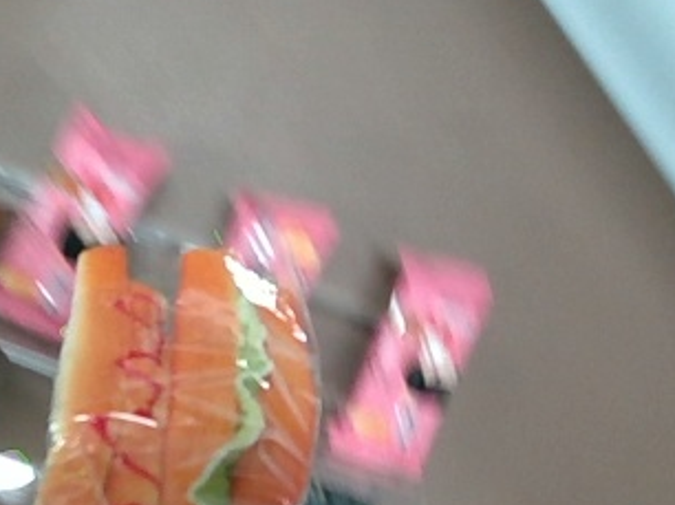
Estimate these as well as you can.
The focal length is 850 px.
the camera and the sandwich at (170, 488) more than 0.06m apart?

Yes

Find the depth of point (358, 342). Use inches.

21.7in

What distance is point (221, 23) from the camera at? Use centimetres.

53.0cm

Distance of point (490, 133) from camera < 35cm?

No

